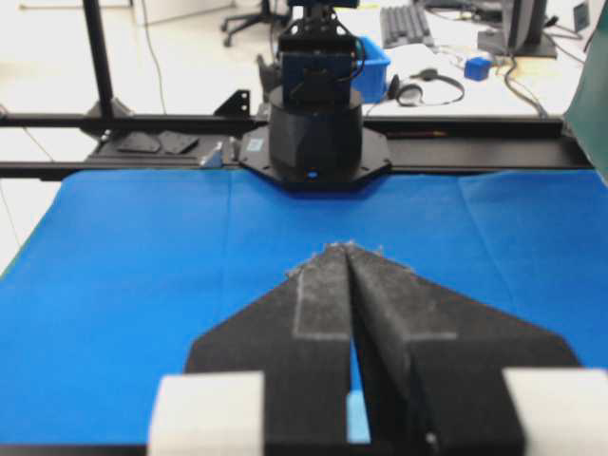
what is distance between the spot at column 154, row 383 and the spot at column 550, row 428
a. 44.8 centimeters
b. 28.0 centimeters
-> a. 44.8 centimeters
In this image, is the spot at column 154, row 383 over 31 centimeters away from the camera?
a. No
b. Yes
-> b. Yes
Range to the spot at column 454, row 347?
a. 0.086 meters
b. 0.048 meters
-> a. 0.086 meters
